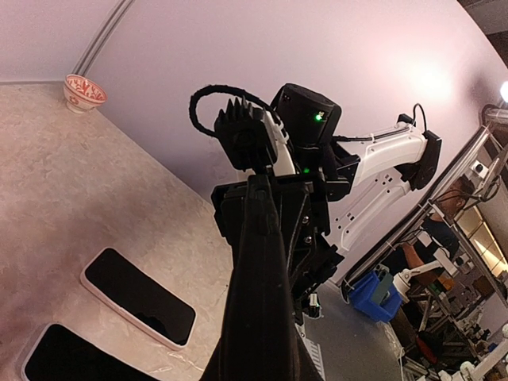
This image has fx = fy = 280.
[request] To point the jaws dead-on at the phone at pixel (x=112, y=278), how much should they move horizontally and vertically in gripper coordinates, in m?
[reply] 0.169 to the left; 0.134 down
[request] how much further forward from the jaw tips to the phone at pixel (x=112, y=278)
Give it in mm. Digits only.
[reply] 156
